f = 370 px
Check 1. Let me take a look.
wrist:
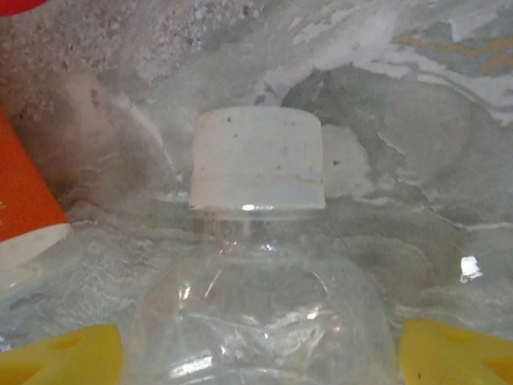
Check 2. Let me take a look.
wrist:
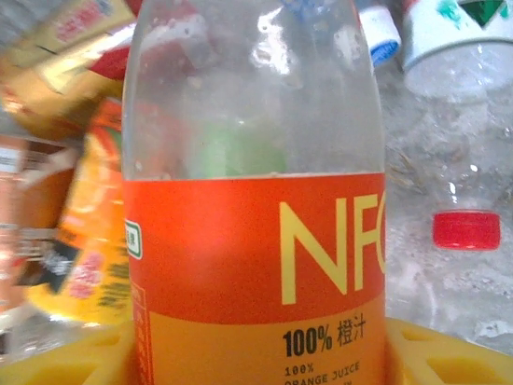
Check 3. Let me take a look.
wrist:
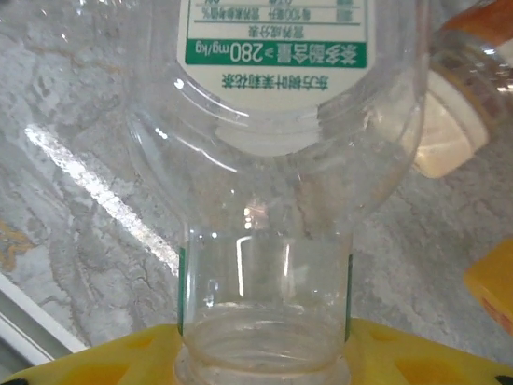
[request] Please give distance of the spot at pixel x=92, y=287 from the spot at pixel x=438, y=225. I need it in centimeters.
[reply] 13.1 cm
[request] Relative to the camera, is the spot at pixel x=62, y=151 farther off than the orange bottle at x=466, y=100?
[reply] Yep
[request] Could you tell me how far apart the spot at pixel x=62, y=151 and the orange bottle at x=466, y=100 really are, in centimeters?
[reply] 12.9 cm
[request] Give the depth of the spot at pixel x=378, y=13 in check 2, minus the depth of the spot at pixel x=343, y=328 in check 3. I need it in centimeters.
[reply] 12.4 cm
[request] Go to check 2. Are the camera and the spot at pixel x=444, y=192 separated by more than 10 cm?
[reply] Yep
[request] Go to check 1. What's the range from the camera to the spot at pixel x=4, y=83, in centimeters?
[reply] 11.2 cm
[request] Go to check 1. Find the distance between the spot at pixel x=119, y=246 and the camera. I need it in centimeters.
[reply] 11.7 cm
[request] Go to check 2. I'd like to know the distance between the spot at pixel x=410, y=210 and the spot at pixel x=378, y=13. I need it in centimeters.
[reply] 11.9 cm
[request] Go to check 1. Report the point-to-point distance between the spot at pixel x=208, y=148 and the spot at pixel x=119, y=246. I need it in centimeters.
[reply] 5.2 cm
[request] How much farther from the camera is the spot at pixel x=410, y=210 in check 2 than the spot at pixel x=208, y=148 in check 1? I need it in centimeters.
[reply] 14.2 cm
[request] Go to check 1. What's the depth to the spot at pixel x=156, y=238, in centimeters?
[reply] 11.4 cm
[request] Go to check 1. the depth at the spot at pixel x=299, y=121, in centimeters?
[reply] 8.5 cm
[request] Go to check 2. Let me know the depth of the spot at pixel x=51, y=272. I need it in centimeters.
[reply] 19.7 cm
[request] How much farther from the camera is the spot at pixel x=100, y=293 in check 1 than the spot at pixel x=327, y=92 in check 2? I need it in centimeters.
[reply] 6.2 cm
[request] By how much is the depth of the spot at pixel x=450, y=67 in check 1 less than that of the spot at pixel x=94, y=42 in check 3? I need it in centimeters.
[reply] 3.6 cm
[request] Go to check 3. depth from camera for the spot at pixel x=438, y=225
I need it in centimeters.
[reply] 13.1 cm
